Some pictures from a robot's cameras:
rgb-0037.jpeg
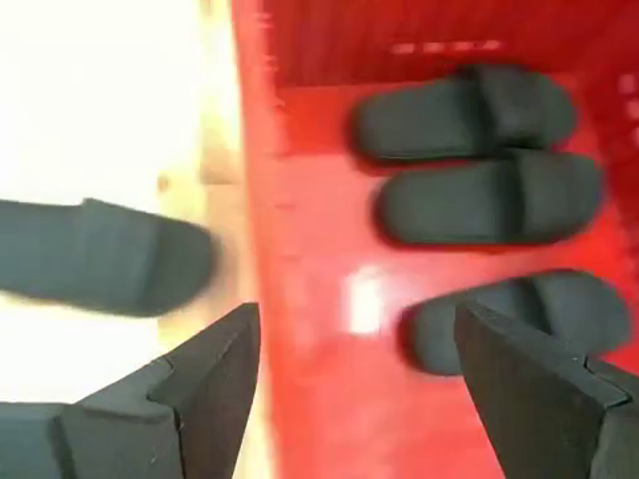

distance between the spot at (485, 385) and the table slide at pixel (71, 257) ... 0.343 m
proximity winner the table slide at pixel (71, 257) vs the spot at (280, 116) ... the table slide at pixel (71, 257)
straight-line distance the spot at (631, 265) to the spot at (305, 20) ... 0.436 m
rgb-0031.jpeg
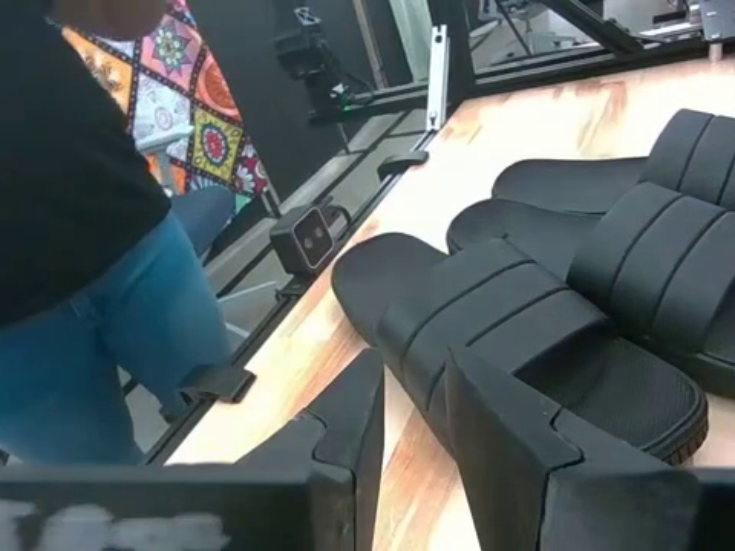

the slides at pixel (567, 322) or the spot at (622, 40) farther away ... the spot at (622, 40)
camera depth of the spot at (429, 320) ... 0.245 m
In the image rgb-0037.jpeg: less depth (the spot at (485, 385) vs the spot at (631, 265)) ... the spot at (485, 385)
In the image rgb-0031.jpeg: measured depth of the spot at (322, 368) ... 0.332 m
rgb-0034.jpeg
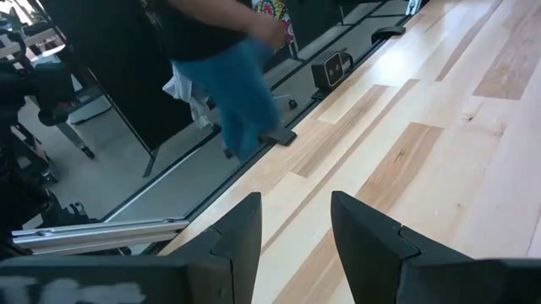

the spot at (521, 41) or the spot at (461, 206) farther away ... the spot at (521, 41)
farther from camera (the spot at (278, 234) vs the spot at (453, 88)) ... the spot at (453, 88)
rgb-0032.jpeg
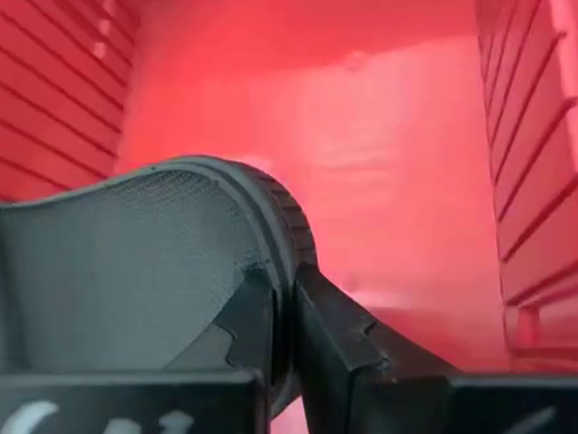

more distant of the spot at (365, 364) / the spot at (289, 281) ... the spot at (289, 281)
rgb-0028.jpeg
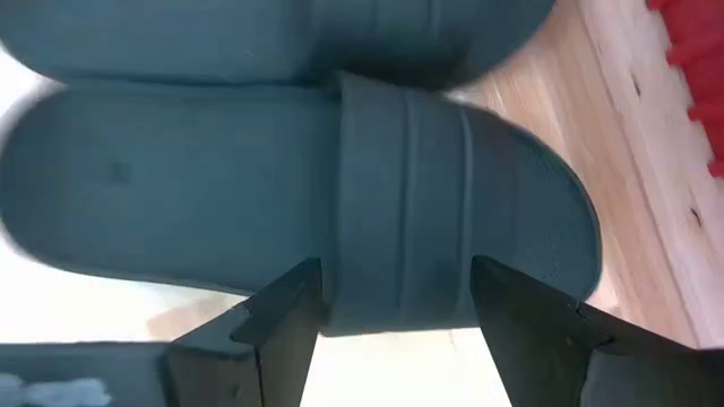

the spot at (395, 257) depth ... 0.115 m
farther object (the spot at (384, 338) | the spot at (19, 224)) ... the spot at (384, 338)
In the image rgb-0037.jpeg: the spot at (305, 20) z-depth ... 0.381 m
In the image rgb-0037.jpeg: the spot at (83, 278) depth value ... 0.347 m
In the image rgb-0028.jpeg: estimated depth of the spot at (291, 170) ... 0.144 m
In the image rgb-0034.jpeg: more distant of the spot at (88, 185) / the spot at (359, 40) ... the spot at (359, 40)
